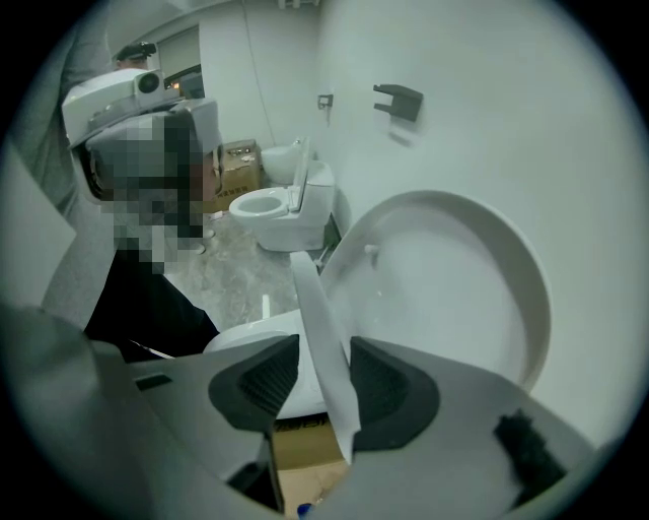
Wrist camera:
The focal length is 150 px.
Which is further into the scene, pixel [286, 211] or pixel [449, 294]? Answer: pixel [286, 211]
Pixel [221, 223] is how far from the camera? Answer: approx. 136.6 cm
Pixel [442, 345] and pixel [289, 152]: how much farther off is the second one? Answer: approx. 141.5 cm
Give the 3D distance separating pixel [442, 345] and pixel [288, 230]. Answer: approx. 107.7 cm
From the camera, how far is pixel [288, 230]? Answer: approx. 108.6 cm
